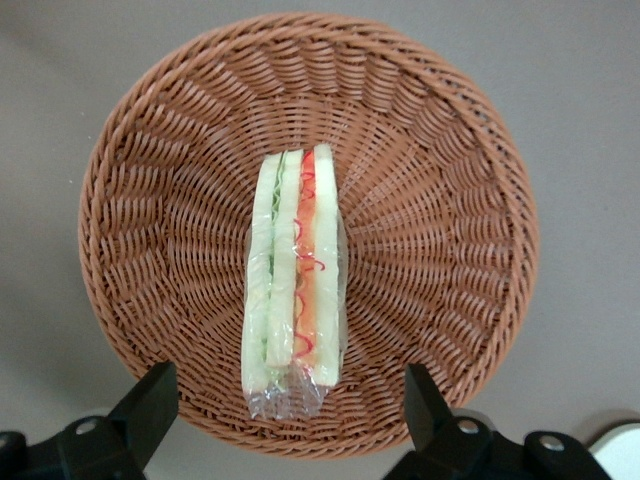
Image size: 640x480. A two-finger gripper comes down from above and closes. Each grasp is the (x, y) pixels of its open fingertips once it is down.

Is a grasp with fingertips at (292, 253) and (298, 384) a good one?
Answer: No

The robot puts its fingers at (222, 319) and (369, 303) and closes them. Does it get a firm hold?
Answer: Yes

